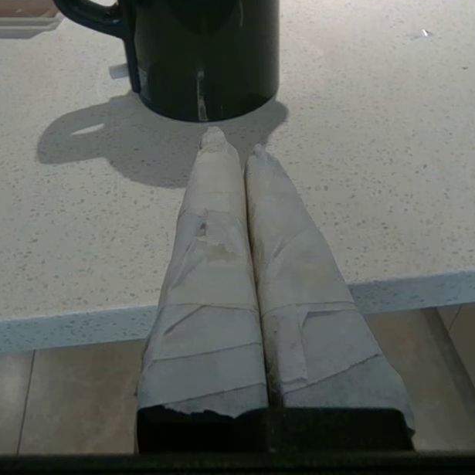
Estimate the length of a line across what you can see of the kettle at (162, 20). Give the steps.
Real span ≈ 17.3 cm
Edge pixels: (71, 20), (279, 20)
Span in the image = 279 − 71 = 208 px
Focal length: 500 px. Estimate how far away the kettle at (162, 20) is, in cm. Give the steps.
Distance from the camera = focal length × real span / span in the image = 500 × 17.3 / 208 = 41.6 cm
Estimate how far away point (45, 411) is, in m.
1.127
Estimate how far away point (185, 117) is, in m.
0.442
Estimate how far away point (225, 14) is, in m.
0.382
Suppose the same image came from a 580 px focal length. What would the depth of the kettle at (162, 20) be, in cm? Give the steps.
Distance from the camera = focal length × real span / span in the image = 580 × 17.3 / 208 = 48.2 cm
